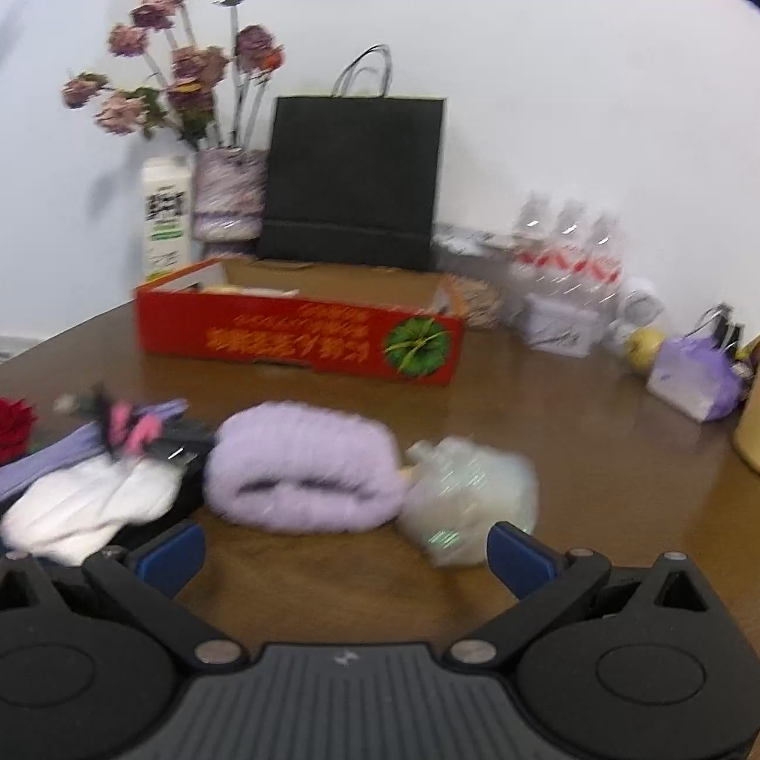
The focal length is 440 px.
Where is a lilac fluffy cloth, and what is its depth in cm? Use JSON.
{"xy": [286, 468], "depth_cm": 21.2}
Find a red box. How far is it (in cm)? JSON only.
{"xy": [325, 317], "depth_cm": 38.1}
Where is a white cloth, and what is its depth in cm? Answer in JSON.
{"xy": [69, 515], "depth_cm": 15.6}
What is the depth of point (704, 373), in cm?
38.8
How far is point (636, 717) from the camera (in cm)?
3.6
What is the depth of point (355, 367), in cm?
40.3
